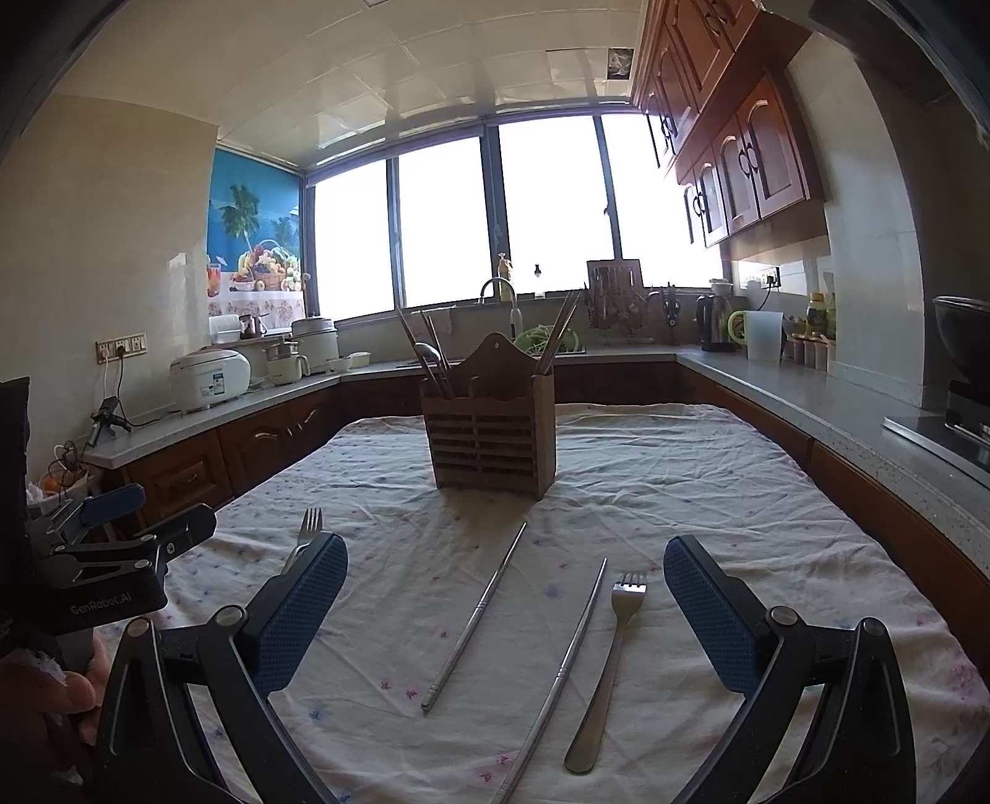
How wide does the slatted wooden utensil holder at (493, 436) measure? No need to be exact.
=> 6 inches
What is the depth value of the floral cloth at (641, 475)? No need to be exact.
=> 17 inches
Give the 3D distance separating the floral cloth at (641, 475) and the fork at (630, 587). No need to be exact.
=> 9 inches
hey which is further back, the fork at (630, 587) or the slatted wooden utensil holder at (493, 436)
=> The slatted wooden utensil holder
